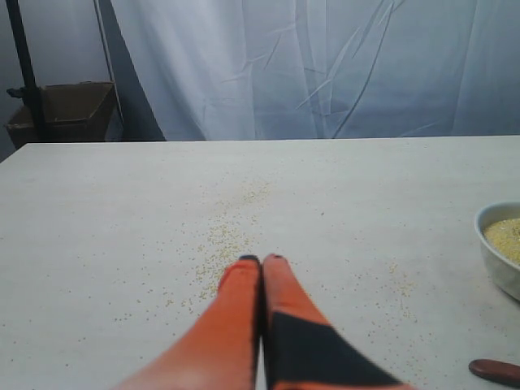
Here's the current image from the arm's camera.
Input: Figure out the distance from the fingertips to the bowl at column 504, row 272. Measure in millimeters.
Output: 324 mm in a straight line.
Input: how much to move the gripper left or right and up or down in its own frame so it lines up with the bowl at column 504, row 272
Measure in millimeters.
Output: Move the gripper 215 mm to the right and 132 mm down.
